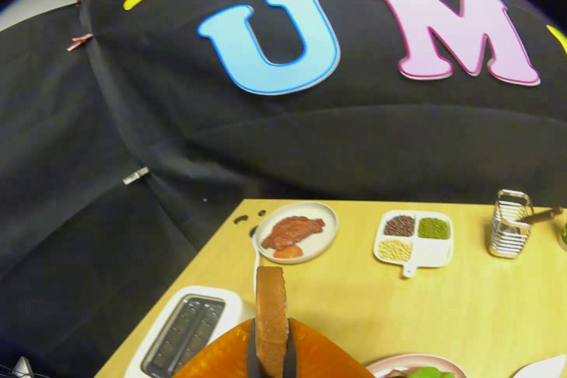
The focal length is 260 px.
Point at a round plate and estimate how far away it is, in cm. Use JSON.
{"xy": [314, 210], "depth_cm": 66.4}
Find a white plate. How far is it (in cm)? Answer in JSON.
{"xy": [432, 254], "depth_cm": 42.6}
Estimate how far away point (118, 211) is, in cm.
82.8
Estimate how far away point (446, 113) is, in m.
0.429
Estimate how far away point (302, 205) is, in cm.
68.5
